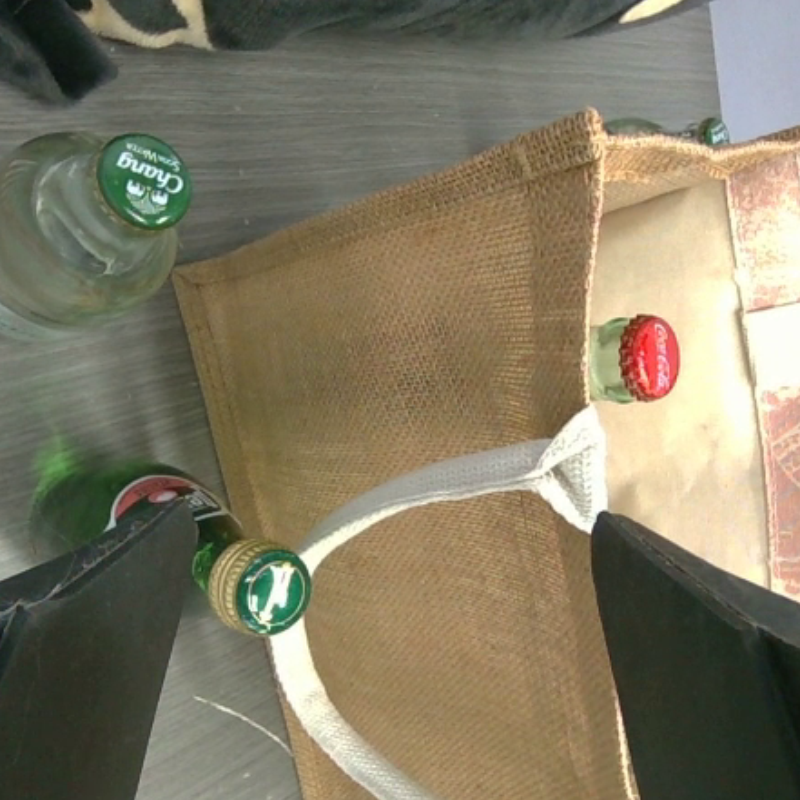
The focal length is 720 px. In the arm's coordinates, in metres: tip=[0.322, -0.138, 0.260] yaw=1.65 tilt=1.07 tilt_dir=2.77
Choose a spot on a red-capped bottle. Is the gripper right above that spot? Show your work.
Red-capped bottle: at (632, 351)
Going straight down, the gripper lands at: (142, 489)
Offset right in the picture ≈ 0.102 m
Offset up in the picture ≈ 0.047 m
Picture right, in the arm's axes = (cos(yaw), sin(yaw)) = (cos(1.65), sin(1.65)) = (-0.079, 0.997)
Picture up, in the arm's axes = (-sin(yaw), cos(yaw)) = (-0.997, -0.079)
Move = offset right × picture right + offset up × picture up = 0.102 × (-0.079, 0.997) + 0.047 × (-0.997, -0.079) = (-0.055, 0.098) m
Goal = tip + move = (0.322, -0.138) + (-0.055, 0.098) = (0.267, -0.040) m
Length of the move = √((-0.055)² + 0.098²) = 0.112 m
Lined up (within 0.02 m)? 0.112 ≥ 0.02, so no
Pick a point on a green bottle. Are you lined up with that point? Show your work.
Green bottle: at (258, 586)
Going straight down, the gripper lands at: (142, 489)
Offset right in the picture ≈ 0.004 m
Offset up in the picture ≈ -0.024 m
Picture right, in the arm's axes = (cos(yaw), sin(yaw)) = (cos(1.65), sin(1.65)) = (-0.079, 0.997)
Picture up, in the arm's axes = (-sin(yaw), cos(yaw)) = (-0.997, -0.079)
Move = offset right × picture right + offset up × picture up = 0.004 × (-0.079, 0.997) + (-0.024) × (-0.997, -0.079) = (0.024, 0.006) m
Goal = tip + move = (0.322, -0.138) + (0.024, 0.006) = (0.346, -0.132) m
Length of the move = √(0.024² + 0.006²) = 0.025 m
Lined up (within 0.02 m)? 0.025 ≥ 0.02, so no
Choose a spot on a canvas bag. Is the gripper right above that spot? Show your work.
Canvas bag: at (398, 334)
Going straight down, the gripper lands at: (142, 489)
Offset right in the picture ≈ 0.075 m
Offset up in the picture ≈ 0.059 m
Picture right, in the arm's axes = (cos(yaw), sin(yaw)) = (cos(1.65), sin(1.65)) = (-0.079, 0.997)
Picture up, in the arm's axes = (-sin(yaw), cos(yaw)) = (-0.997, -0.079)
Move = offset right × picture right + offset up × picture up = 0.075 × (-0.079, 0.997) + 0.059 × (-0.997, -0.079) = (-0.065, 0.070) m
Goal = tip + move = (0.322, -0.138) + (-0.065, 0.070) = (0.257, -0.068) m
Length of the move = √((-0.065)² + 0.070²) = 0.096 m
Lined up (within 0.02 m)? 0.096 ≥ 0.02, so no
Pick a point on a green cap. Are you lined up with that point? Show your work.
Green cap: at (144, 180)
Going straight down, the gripper lands at: (142, 489)
Offset right in the picture ≈ -0.026 m
Offset up in the picture ≈ 0.089 m
Picture right, in the arm's axes = (cos(yaw), sin(yaw)) = (cos(1.65), sin(1.65)) = (-0.079, 0.997)
Picture up, in the arm's axes = (-sin(yaw), cos(yaw)) = (-0.997, -0.079)
Move = offset right × picture right + offset up × picture up = -0.026 × (-0.079, 0.997) + 0.089 × (-0.997, -0.079) = (-0.087, -0.033) m
Goal = tip + move = (0.322, -0.138) + (-0.087, -0.033) = (0.235, -0.171) m
Length of the move = √((-0.087)² + (-0.033)²) = 0.093 m
Lined up (within 0.02 m)? 0.093 ≥ 0.02, so no
